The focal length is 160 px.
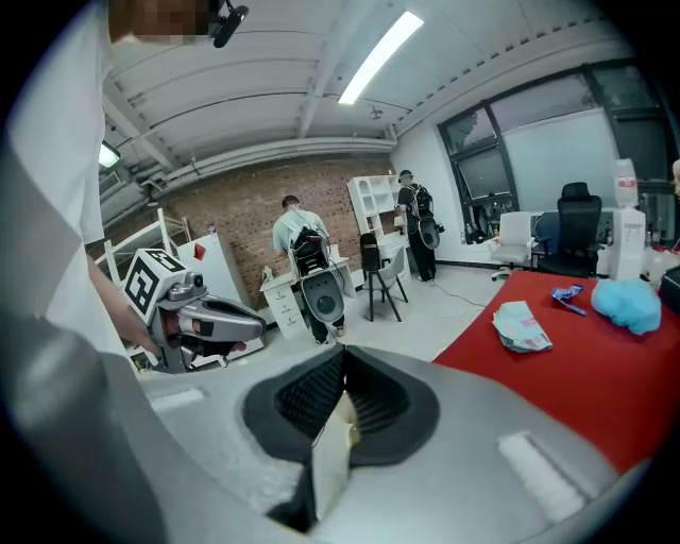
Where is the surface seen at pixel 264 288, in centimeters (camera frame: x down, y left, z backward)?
(26.4, 98.0, -180.0)

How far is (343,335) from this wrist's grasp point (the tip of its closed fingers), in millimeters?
1780

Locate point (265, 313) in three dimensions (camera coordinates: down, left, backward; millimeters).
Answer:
(729, 1233, -2258)

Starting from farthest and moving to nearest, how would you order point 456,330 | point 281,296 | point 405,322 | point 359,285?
1. point 359,285
2. point 281,296
3. point 405,322
4. point 456,330

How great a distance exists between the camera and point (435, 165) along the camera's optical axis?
2.290 meters

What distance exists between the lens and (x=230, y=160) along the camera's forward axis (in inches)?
63.77

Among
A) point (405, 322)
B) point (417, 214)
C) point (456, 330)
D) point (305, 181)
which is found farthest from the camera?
point (305, 181)

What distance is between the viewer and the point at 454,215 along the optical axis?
7.757 feet

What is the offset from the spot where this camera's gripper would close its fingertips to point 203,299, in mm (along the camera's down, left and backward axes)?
(-6, 200, -80)

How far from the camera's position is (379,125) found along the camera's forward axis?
243.5 centimetres

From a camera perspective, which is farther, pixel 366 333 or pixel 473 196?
pixel 473 196

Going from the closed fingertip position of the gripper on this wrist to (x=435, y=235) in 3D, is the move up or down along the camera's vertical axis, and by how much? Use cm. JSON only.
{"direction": "up", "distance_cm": 50.5}

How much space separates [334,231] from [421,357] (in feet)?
7.198

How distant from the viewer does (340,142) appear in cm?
218.1

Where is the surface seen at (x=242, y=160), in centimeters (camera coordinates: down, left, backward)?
(-143.9, 139.4, -172.6)

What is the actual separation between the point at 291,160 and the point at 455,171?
9.160 ft

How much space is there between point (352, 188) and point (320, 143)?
0.879 meters

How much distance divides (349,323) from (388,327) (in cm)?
51.3

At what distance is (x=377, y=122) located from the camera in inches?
91.26

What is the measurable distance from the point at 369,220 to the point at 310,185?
3.883 feet

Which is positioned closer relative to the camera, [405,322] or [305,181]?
[405,322]

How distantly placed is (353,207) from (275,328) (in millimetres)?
2388

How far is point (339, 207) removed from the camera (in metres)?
2.666

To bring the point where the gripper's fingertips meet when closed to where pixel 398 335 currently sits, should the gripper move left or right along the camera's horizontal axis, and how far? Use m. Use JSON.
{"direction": "right", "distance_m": 0.541}

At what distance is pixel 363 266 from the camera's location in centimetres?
283.3

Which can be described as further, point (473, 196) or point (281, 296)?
point (473, 196)

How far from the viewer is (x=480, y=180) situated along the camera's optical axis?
1987mm
